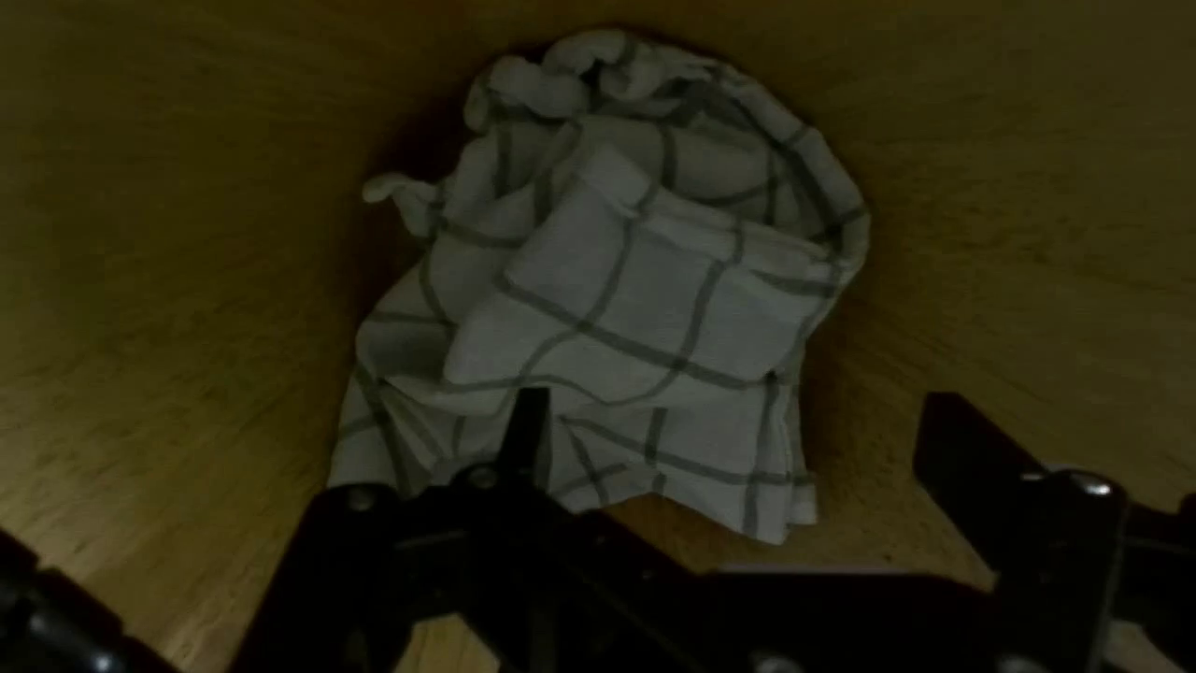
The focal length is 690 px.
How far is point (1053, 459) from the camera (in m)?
0.198
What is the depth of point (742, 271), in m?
0.198
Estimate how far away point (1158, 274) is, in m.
0.159
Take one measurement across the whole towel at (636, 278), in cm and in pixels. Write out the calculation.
Actual size ≈ 12.2 cm
Endpoints: (426, 251), (832, 304)
Size in pixels = √((832 − 426)² + (304 − 251)²) = 409 px
